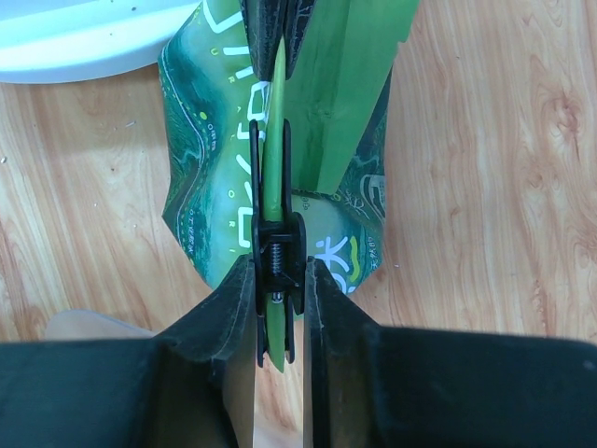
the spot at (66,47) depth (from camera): 0.206 m
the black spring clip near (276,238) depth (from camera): 0.143 m
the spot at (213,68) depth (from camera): 0.185 m
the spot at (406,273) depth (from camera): 0.352 m
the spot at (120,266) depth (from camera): 0.330 m
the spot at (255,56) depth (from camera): 0.144 m
